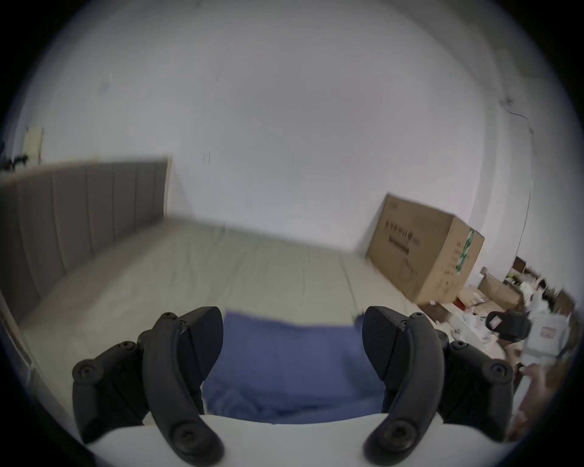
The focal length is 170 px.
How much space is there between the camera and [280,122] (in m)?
0.91

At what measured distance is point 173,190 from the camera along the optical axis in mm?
969

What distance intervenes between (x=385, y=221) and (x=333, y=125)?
29.58 inches

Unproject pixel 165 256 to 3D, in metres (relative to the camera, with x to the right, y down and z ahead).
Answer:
(-0.533, 0.092, 0.598)

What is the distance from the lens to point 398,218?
0.99 m

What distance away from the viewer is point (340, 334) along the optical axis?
0.47 m

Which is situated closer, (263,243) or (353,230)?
(263,243)

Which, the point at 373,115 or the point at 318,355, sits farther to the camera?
the point at 373,115

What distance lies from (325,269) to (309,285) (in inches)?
8.51

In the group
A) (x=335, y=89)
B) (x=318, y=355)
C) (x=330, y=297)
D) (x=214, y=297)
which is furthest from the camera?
(x=335, y=89)

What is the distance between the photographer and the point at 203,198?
39.97 inches

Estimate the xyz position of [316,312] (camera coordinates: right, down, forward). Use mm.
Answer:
(83, 269, 552)

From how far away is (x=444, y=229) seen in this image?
2.066ft

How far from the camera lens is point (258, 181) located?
1.02m

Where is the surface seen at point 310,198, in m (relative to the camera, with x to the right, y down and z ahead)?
(0.115, -0.232, 1.091)

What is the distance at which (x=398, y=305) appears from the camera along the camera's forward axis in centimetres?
68.7

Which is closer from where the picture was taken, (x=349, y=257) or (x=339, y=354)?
(x=339, y=354)

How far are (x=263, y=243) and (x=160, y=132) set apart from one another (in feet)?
3.51

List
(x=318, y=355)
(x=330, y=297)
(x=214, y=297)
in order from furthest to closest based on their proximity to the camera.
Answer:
(x=330, y=297)
(x=214, y=297)
(x=318, y=355)

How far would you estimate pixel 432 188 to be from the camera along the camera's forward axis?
113.4 centimetres

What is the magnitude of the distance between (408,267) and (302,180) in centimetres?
82.6

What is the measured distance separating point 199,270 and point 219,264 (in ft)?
0.32

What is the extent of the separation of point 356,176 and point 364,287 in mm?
718
